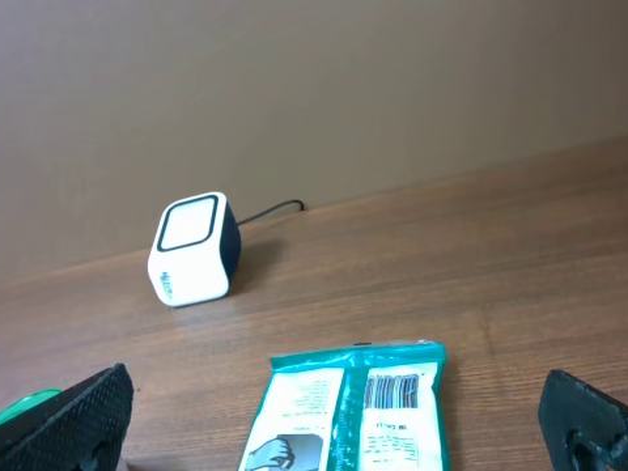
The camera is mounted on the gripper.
Question: Guess how far the spot at pixel 370,386 is from the lens.
Answer: ~11.4 in

Question: Guess how far the spot at pixel 97,196 is from the lens.
Answer: ~26.1 in

Question: Guess how far the spot at pixel 66,364 is from the lens.
Answer: ~18.5 in

Question: Guess how far the spot at pixel 598,191 is from the lens.
Answer: ~17.5 in

Question: Guess how far the spot at pixel 500,329 is from the lens.
Answer: ~12.7 in

Question: Guess how far the spot at pixel 623,297 is from the lens.
Answer: ~12.2 in

